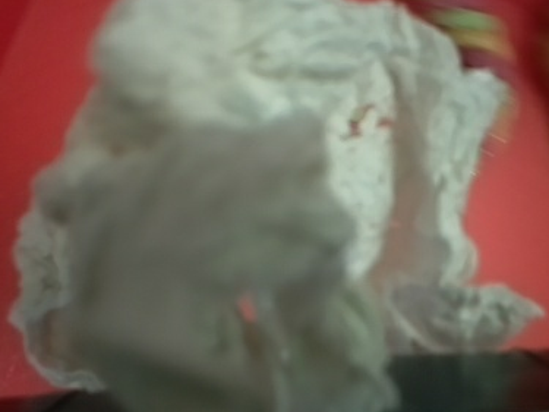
I'd like the distance from the camera to the surface at x=520, y=79. (in m) 0.193 m
What distance is there between the surface at x=5, y=214 and the surface at x=502, y=54? (in m) 0.200 m
i need the depth for the surface at x=5, y=214
(in m) 0.174 m
Checking: how far is the surface at x=502, y=54 from my camera right now? (in m) 0.191 m
